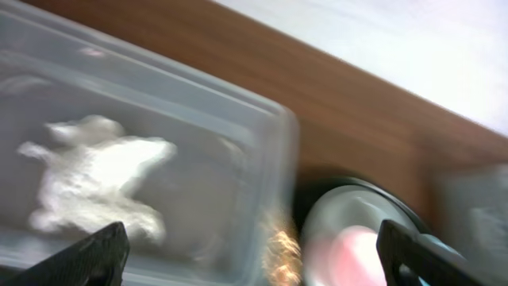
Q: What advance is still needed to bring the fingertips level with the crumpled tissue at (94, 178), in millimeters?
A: The crumpled tissue at (94, 178): 133 mm.
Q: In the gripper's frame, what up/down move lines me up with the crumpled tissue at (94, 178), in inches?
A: It's 2.5 in down in the gripper's frame.
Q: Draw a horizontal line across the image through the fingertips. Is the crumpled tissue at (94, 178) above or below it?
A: In the image, the crumpled tissue at (94, 178) is above the fingertips.
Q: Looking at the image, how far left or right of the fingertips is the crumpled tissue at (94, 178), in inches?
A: My estimate is 6.0 in left.
